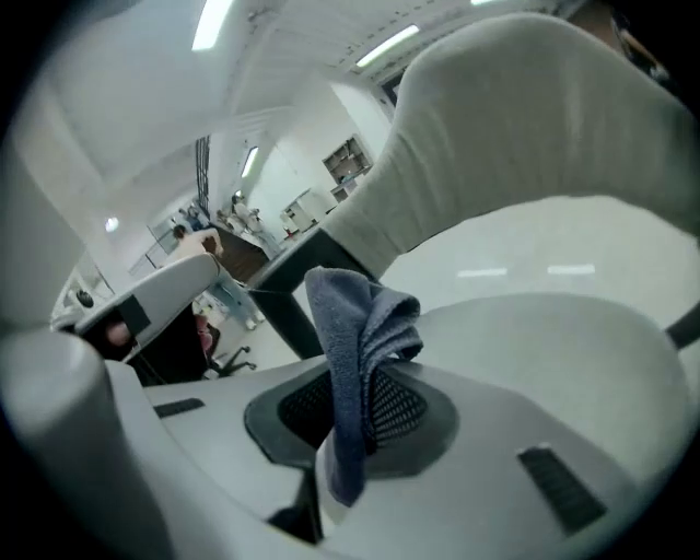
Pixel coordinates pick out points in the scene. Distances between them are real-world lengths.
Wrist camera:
What is the Euclidean distance between the spot at pixel (270, 133) and the spot at pixel (277, 198)? Tell me briefly. Answer: Close to 6.0 ft.
Who is nearer to the camera, the spot at pixel (373, 129) or the spot at pixel (277, 198)? Tell me briefly. Answer: The spot at pixel (373, 129).
Give me the depth of the spot at pixel (271, 136). Tell me briefly. Answer: Estimated at 9.6 ft.
Looking at this photo, is the spot at pixel (270, 133) or the spot at pixel (382, 259) farther from where the picture was taken? Answer in a sentence. Answer: The spot at pixel (270, 133), it's more distant.
Please report the distance between the lens and the spot at pixel (359, 177). Answer in a sentence. Answer: Its depth is about 8.0 ft.
Find the depth of the spot at pixel (469, 213). Answer in a sentence. Answer: The depth is 0.7 ft.
What's the distance between the spot at pixel (359, 177) and the spot at pixel (373, 129)? Tell me briefly. Answer: Somewhere around 3.8 ft.
